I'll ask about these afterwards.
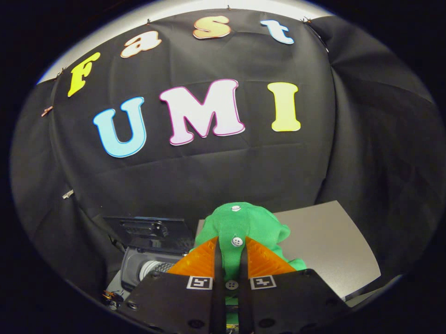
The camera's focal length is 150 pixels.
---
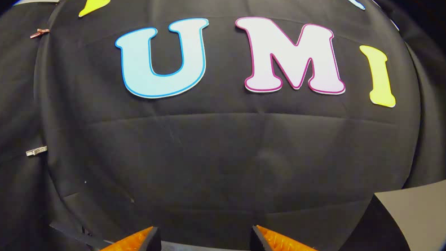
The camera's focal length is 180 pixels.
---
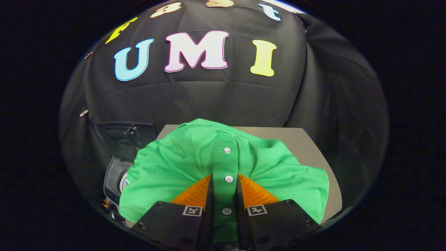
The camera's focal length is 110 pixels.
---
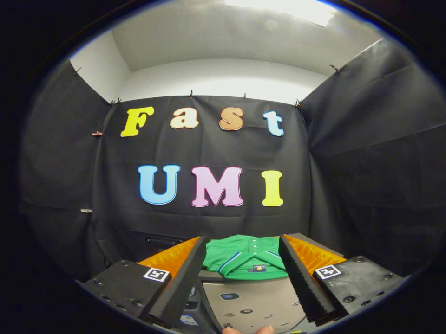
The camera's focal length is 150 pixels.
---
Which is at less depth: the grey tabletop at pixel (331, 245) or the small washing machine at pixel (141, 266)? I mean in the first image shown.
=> the grey tabletop
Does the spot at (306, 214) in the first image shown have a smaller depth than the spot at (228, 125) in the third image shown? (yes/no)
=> yes
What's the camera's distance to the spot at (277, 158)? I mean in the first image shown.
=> approximately 77.4cm
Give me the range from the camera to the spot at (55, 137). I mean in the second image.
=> approximately 55.7cm
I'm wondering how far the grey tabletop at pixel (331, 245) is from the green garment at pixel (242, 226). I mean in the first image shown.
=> approximately 27.2cm
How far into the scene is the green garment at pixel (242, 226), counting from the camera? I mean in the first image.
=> approximately 13.4cm
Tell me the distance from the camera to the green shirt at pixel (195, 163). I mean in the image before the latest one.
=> approximately 15.7cm
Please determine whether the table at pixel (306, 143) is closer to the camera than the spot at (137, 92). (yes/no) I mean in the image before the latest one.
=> yes
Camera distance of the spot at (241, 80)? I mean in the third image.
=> approximately 62.2cm
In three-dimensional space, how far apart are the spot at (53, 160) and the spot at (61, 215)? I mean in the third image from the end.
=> approximately 33.5cm
